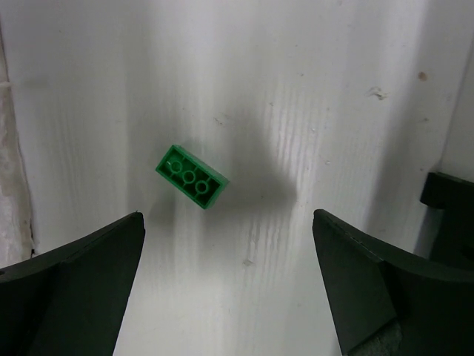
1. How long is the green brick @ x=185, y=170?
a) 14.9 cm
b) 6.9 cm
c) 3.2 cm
c
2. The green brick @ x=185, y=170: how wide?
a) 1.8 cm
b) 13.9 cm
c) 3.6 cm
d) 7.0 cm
a
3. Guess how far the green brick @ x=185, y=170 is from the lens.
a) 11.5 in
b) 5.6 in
b
